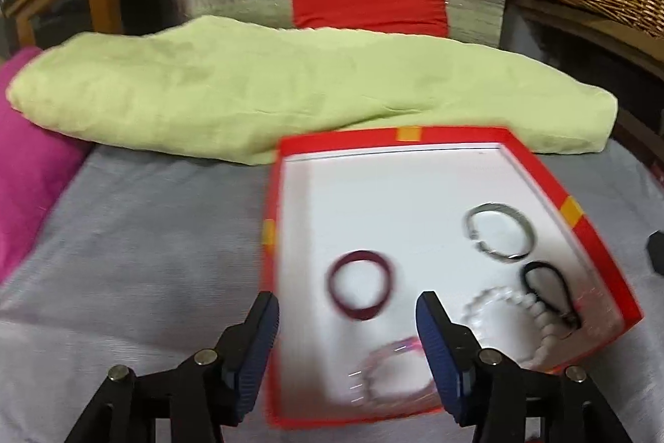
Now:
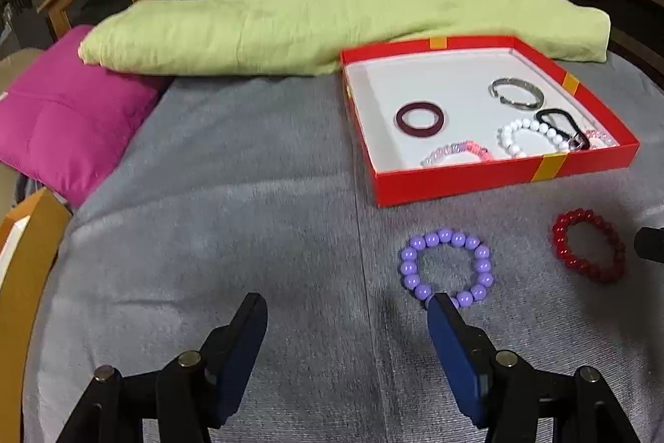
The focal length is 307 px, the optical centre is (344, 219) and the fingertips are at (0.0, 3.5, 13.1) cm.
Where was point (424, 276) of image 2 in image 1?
out of view
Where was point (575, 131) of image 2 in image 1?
[568, 305]
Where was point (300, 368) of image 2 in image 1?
out of view
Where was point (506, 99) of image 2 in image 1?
[485, 246]
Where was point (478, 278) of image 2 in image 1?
out of view
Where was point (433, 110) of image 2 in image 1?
[380, 266]
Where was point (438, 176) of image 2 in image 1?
[359, 421]
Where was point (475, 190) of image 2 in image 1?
[416, 413]
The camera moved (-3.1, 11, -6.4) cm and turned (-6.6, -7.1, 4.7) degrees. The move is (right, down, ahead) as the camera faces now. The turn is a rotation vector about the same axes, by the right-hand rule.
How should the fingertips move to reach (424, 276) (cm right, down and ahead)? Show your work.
Match in image 1: out of view, so can't triangulate
Depth by eye ≈ 17.7 cm
Right of the camera ≈ 4.8 cm
Down from the camera ≈ 3.4 cm
Offset = (right, down, depth) − fingertips = (4.8, 3.4, 17.7) − (0.0, 3.5, 13.1) = (4.8, -0.1, 4.6) cm
Would the fingertips close on that exact spot? no
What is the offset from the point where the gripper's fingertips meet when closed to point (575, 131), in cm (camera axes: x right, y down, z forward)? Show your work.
Match in image 1: (568, 305)
Lens distortion: too large to triangulate
Depth by eye ≈ 21.4 cm
Right of the camera ≈ 21.2 cm
Down from the camera ≈ -8.0 cm
Offset = (right, down, depth) − fingertips = (21.2, -8.0, 21.4) − (0.0, 3.5, 13.1) = (21.2, -11.5, 8.3) cm
Would the fingertips close on that exact spot? no
